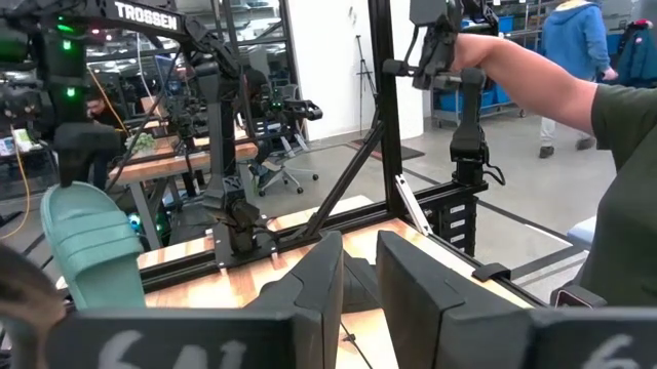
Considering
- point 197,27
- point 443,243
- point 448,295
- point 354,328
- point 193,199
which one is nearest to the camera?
point 448,295

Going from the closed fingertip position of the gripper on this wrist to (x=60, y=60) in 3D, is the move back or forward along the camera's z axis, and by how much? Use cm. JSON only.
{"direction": "forward", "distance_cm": 31.5}

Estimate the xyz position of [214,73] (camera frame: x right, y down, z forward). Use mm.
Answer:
(-213, -209, 604)

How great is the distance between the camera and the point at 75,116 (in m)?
0.444

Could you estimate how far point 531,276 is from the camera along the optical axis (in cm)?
202.1

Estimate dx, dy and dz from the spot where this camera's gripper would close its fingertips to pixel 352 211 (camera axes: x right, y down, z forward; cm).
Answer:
(4.6, 4.2, 75.1)

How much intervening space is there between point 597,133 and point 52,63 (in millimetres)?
808

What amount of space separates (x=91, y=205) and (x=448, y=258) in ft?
1.977

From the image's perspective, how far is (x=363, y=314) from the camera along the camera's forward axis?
1.718 ft

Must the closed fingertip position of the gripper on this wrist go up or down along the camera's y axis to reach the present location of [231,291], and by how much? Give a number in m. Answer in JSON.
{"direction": "down", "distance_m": 0.176}

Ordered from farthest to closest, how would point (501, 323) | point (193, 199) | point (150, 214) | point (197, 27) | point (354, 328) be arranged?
point (193, 199) > point (150, 214) > point (197, 27) > point (354, 328) > point (501, 323)

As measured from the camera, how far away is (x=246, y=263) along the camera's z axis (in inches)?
27.79

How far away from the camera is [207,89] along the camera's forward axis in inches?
24.26

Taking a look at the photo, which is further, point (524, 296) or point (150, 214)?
point (150, 214)

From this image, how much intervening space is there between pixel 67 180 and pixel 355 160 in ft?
1.715

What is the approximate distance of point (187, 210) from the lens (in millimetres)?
2842

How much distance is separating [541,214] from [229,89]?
9.260 ft

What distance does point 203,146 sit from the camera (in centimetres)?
197.9

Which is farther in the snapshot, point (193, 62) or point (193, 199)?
point (193, 199)

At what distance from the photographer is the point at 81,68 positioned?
444 mm

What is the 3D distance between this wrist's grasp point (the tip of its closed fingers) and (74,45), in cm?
51.8

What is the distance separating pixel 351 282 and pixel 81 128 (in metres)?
0.443

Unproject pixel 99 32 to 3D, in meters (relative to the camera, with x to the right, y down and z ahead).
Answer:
(-0.327, -0.220, 0.464)

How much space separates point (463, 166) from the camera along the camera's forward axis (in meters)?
0.931

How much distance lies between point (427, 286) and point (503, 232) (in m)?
2.809

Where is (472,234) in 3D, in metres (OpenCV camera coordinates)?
(0.406, 0.133, 0.950)

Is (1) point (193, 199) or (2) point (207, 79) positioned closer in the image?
(2) point (207, 79)
